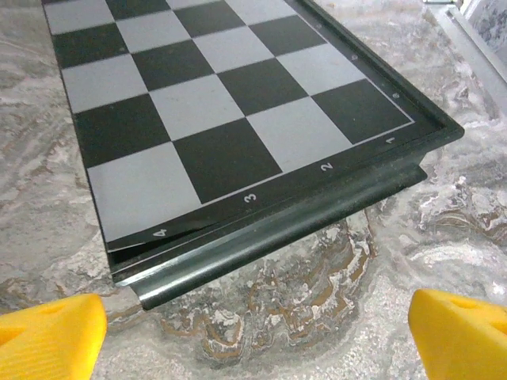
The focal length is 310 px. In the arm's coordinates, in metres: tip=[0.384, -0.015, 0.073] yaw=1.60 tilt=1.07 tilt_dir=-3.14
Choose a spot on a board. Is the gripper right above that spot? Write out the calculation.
Board: pixel (217, 108)
Going straight down, the gripper lands at: (253, 342)
Gap right in the image ≈ -0.019 m
Gap up in the image ≈ 0.106 m
Image right, in the arm's axes = (cos(yaw), sin(yaw)) = (cos(1.60), sin(1.60)) = (-0.029, 1.000)
Image up, in the arm's axes = (-sin(yaw), cos(yaw)) = (-1.000, -0.029)
Move = gap right · image right + gap up · image up = -0.019 · (-0.029, 1.000) + 0.106 · (-1.000, -0.029) = (-0.105, -0.022) m
New position = tip + move = (0.384, -0.015) + (-0.105, -0.022) = (0.279, -0.037) m
Length of the move = √((-0.105)² + (-0.022)²) = 0.107 m
Lined up (within 0.02 m)? 0.107 ≥ 0.02, so no
